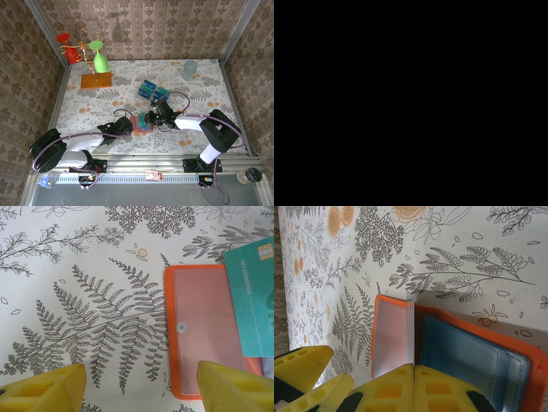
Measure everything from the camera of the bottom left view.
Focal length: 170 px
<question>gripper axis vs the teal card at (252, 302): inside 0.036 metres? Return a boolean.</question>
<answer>False</answer>
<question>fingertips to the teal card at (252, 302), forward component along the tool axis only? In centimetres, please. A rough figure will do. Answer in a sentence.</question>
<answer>The fingertips would draw level with the teal card at (252, 302) after a forward move of 4 centimetres.</answer>
